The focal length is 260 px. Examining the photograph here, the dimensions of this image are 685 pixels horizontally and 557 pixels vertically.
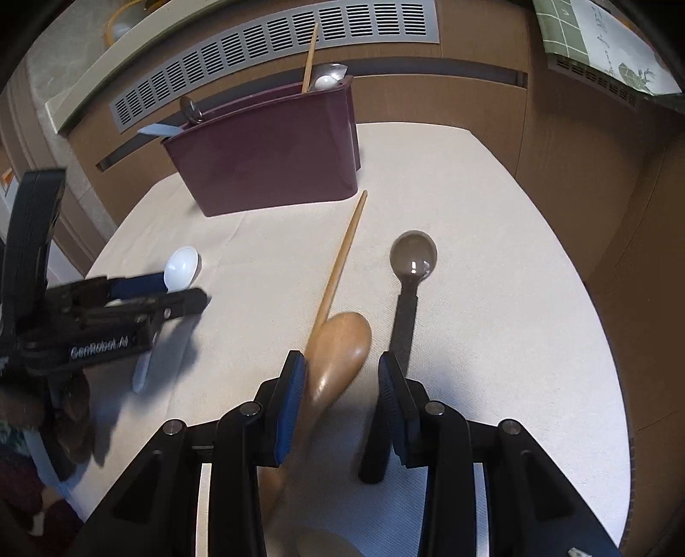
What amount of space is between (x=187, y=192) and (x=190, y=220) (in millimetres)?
101

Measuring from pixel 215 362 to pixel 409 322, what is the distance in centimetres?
12.1

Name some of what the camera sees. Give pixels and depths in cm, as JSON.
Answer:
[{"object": "brown wooden spoon", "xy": [338, 347], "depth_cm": 12.9}]

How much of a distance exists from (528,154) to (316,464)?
0.530 metres

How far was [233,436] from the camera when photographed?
6.3 centimetres

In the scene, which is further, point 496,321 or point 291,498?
point 496,321

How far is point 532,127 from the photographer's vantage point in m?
0.295

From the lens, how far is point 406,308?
0.153m

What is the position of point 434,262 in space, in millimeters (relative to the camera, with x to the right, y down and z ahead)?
(63, -19, 170)

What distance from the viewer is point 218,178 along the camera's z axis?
0.221 m

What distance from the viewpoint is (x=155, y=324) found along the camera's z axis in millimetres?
127

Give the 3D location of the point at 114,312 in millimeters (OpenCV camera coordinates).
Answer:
(-119, 11, 101)

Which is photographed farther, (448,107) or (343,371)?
(448,107)

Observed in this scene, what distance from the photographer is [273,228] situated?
0.224 m

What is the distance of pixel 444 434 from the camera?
6.3cm

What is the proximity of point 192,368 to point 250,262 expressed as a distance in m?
0.094

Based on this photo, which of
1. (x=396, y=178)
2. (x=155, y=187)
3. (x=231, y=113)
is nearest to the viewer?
(x=231, y=113)

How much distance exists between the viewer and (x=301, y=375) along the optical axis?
0.109 meters
